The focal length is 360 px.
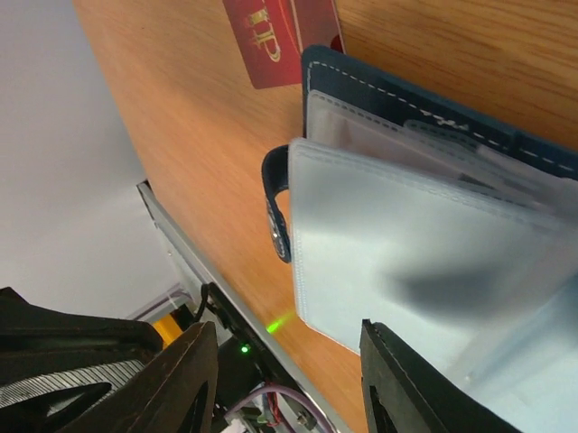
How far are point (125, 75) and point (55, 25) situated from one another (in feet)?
0.541

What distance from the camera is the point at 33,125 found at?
41.5cm

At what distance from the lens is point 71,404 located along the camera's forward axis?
0.466 ft

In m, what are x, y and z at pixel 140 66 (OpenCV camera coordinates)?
(-0.101, -0.102, 0.244)

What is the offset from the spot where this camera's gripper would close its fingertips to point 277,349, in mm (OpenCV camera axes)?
(-9, 101, 256)

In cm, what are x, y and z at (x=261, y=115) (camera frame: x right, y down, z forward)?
(-1.0, -4.1, 14.8)

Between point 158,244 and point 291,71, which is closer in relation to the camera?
point 291,71

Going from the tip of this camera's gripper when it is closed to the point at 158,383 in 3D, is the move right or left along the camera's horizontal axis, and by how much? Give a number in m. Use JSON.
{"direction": "left", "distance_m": 0.023}

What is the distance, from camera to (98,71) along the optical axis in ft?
1.391

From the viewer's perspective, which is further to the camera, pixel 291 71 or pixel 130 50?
pixel 130 50

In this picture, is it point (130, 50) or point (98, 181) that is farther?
point (98, 181)

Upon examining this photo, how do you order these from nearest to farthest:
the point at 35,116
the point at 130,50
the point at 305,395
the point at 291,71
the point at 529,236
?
the point at 529,236 < the point at 291,71 < the point at 130,50 < the point at 305,395 < the point at 35,116

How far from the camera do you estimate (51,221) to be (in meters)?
0.500

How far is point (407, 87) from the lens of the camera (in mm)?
79

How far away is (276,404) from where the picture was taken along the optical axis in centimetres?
43.6

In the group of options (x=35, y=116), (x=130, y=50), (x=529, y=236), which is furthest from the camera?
(x=35, y=116)

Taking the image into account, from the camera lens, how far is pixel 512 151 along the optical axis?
0.068 meters

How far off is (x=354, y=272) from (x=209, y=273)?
13.51 inches

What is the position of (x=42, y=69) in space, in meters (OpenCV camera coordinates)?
(-0.269, -0.159, 0.388)

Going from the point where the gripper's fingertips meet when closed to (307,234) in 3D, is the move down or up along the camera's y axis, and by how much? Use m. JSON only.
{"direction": "up", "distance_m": 0.028}

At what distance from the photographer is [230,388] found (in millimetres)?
380

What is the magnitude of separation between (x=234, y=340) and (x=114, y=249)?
31.2 cm

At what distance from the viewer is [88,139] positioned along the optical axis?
18.32 inches

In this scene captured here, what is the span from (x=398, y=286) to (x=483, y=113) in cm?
4.7

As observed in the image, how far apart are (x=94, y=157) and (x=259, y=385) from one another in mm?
370

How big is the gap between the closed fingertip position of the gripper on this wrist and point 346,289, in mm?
26

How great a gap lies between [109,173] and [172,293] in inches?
13.23
